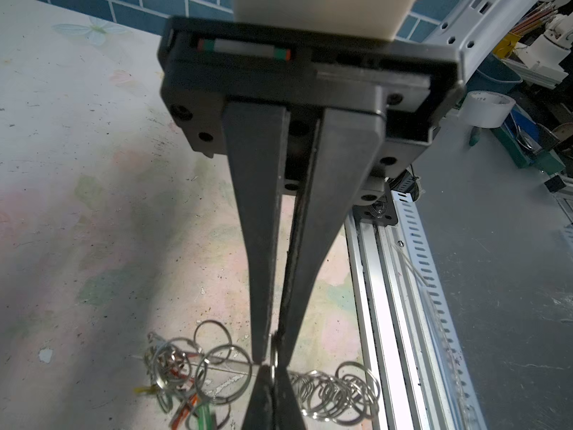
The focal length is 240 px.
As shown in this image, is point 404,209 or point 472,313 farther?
point 404,209

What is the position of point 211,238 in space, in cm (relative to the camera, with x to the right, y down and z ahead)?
(-9.3, 2.8, 28.7)

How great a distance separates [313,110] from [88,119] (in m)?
0.395

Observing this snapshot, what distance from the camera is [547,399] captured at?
0.304m

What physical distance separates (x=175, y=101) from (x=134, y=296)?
0.735ft

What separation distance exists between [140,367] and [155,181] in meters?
0.203

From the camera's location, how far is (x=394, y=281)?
0.332 meters

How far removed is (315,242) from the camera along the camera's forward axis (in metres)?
0.080

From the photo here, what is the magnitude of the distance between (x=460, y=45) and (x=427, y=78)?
0.262 m

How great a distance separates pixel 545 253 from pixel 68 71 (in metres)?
0.845

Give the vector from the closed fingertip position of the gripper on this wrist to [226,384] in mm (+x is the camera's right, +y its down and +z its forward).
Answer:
(-49, 91, 123)

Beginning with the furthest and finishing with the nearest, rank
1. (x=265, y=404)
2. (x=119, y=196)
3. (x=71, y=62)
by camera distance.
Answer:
(x=71, y=62) > (x=119, y=196) > (x=265, y=404)

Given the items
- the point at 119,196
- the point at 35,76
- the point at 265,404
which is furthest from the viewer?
the point at 35,76

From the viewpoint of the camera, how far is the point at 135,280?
0.237 m

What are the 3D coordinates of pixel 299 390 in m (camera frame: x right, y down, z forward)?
(0.012, 0.162, 0.228)

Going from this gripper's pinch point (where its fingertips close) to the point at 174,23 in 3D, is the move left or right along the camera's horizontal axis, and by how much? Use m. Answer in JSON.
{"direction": "left", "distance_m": 0.027}

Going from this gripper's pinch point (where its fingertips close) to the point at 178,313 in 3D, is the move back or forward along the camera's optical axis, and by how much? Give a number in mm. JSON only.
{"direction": "forward", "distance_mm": 143}

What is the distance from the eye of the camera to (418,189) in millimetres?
450

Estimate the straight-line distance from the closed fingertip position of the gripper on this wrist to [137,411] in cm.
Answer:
18.0

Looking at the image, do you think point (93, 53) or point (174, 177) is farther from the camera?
point (93, 53)

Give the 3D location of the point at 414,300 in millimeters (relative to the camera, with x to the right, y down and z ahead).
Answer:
(169, 107, 326)

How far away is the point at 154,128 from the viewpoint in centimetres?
35.4

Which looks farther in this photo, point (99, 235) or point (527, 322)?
point (527, 322)

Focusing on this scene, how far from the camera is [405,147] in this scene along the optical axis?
88mm

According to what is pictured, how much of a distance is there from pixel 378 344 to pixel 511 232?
364 millimetres

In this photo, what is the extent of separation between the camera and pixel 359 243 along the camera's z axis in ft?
1.173

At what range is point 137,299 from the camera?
9.00 inches
